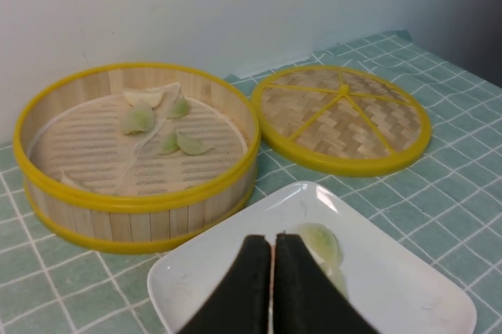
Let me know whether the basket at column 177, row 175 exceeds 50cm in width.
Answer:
no
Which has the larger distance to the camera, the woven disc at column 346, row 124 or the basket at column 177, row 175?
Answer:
woven disc
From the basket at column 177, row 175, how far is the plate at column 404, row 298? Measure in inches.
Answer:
10.5
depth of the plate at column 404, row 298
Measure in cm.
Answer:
45.3
